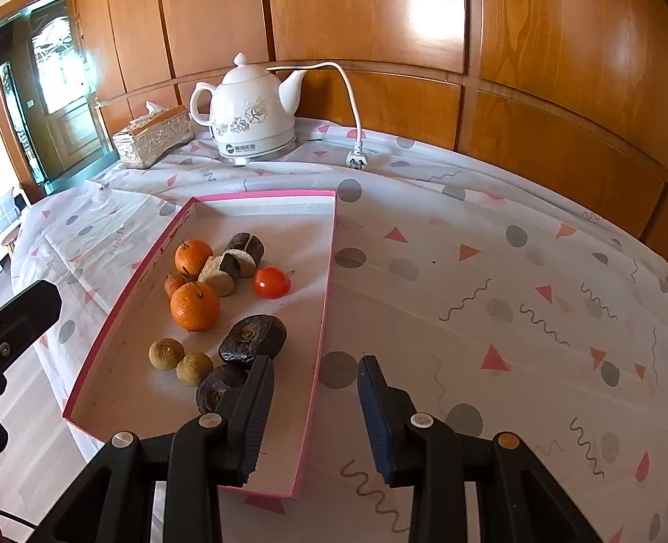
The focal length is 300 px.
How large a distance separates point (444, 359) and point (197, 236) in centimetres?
29.6

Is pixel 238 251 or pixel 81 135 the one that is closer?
pixel 238 251

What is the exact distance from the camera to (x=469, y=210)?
34.3 centimetres

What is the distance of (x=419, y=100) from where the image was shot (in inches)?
16.67

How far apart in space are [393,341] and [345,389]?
0.057m

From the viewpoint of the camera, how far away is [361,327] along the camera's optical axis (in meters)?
0.239

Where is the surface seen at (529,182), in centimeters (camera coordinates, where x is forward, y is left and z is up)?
(38.8, -31.4, 14.5)

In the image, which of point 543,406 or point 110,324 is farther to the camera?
point 110,324

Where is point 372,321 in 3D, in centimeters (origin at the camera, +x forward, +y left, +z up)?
(24.4, -3.2, -4.1)

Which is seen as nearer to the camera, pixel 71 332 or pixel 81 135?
pixel 71 332

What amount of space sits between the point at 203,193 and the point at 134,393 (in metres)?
0.307

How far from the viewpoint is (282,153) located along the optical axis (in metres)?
0.500

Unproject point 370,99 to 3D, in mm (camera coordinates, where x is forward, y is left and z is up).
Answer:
(464, -68, 306)

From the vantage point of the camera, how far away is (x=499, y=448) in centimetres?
6.2

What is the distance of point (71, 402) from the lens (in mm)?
146

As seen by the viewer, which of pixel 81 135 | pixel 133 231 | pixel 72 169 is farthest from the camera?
pixel 72 169

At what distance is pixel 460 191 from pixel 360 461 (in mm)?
325

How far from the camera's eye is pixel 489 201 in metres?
0.336

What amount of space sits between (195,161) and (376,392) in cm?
57.6

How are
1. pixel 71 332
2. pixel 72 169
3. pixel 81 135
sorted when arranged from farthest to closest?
1. pixel 72 169
2. pixel 81 135
3. pixel 71 332

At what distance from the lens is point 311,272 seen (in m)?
0.279

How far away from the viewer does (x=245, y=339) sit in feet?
0.641

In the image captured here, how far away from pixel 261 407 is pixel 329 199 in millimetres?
273
